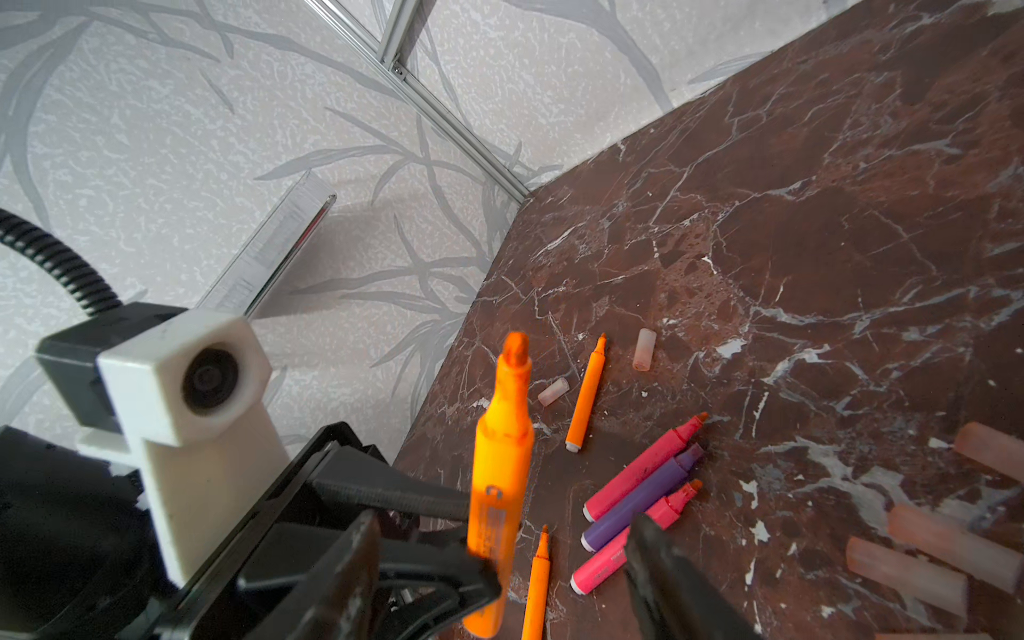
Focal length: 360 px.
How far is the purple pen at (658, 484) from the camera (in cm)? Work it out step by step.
Physical size ≈ 11.5 cm
Edges: (585, 548), (701, 448)
Size in pixels = √((701 − 585)² + (548 − 448)²) = 153 px
Depth = focal length × physical size ÷ size in pixels = 360 × 11.5 ÷ 153 = 27.1 cm
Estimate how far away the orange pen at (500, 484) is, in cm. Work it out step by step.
Physical size ≈ 1.4 cm
Edges: (472, 480), (524, 488)
Size in pixels = √((524 − 472)² + (488 − 480)²) = 53 px
Depth = focal length × physical size ÷ size in pixels = 360 × 1.4 ÷ 53 = 9.5 cm
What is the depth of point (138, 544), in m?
0.154
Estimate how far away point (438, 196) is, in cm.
81.4
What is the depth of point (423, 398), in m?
0.790
